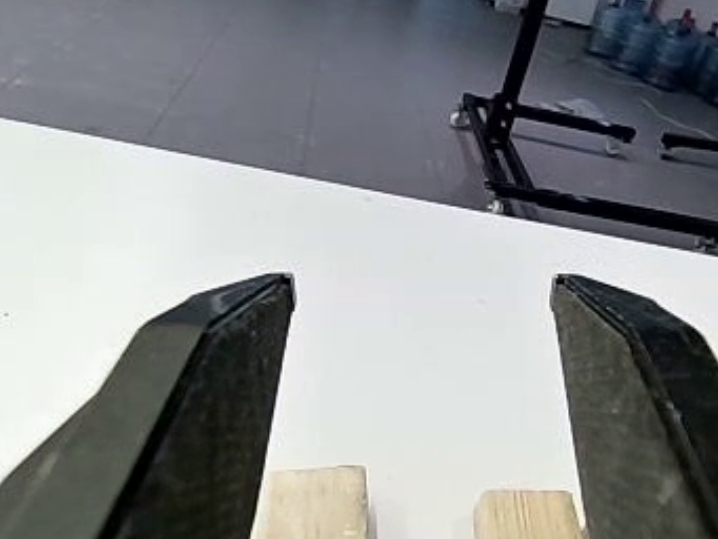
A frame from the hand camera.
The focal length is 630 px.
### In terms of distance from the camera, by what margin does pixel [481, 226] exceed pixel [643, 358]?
Roughly 35.7 cm.

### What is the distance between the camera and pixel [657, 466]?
The depth is 6.0 cm.

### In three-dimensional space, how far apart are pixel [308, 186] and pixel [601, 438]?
That's roughly 36.7 cm.

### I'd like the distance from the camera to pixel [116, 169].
Around 40.8 cm.

